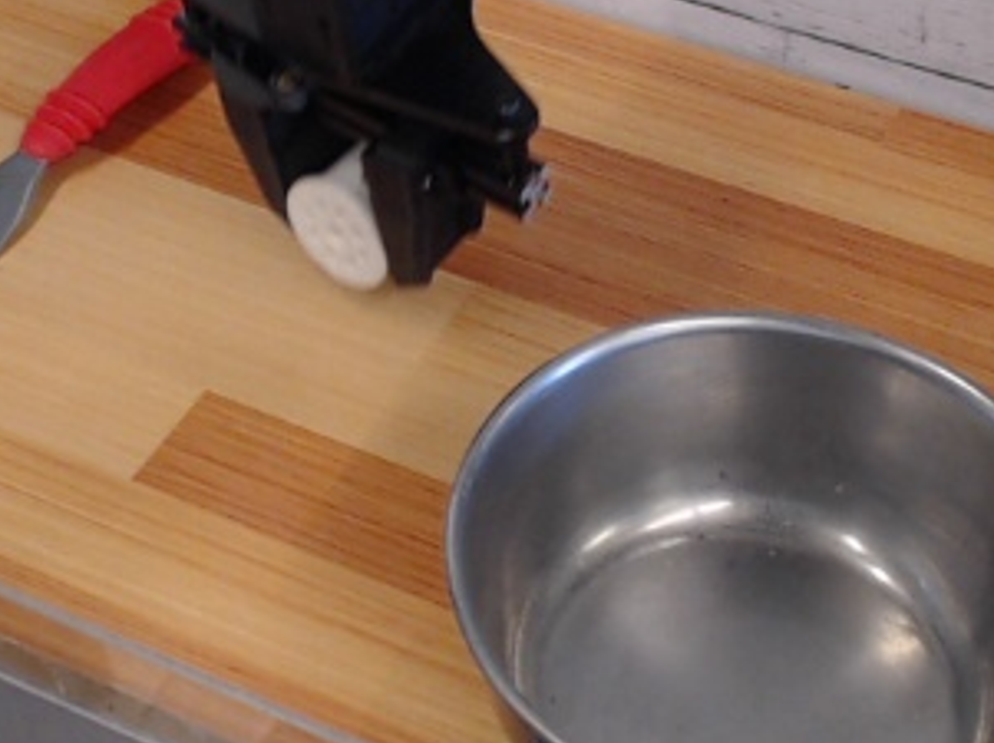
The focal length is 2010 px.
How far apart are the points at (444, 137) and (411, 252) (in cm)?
3.8
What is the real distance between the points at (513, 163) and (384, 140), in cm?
3.1
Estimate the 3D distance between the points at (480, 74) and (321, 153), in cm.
7.3
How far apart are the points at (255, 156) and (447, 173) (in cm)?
5.8
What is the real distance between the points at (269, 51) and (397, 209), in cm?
4.7
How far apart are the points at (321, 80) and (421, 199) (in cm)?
3.3
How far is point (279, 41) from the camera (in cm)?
43.0
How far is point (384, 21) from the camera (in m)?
0.420
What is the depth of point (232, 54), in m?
0.451
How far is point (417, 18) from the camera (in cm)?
43.0
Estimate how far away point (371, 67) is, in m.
0.424
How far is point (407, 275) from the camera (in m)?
0.469
